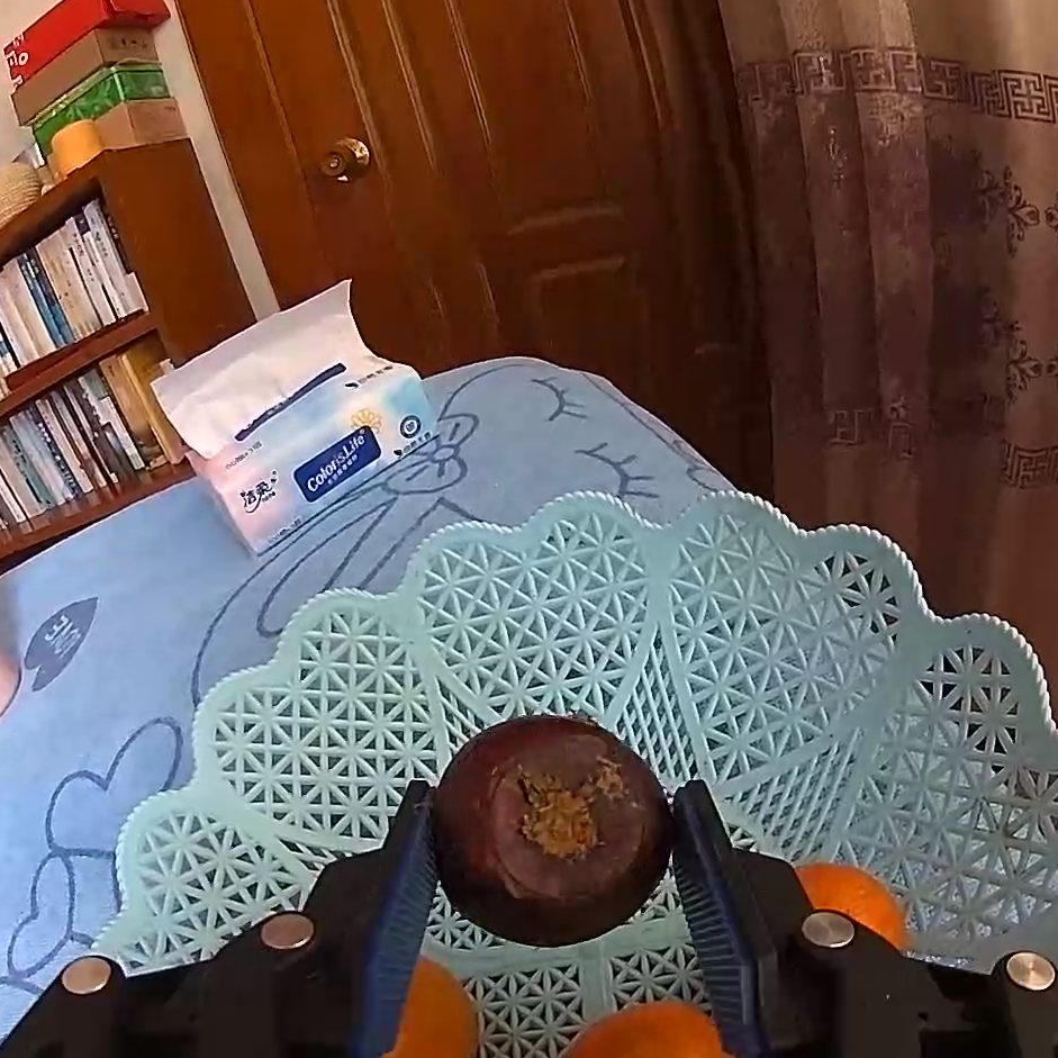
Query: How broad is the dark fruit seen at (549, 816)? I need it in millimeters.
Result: 39 millimeters
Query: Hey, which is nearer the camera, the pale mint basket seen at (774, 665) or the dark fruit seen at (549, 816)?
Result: the dark fruit
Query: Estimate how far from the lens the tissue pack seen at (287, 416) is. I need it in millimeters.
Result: 338 millimeters
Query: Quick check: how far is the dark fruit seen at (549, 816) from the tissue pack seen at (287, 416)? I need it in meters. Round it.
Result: 0.30 meters
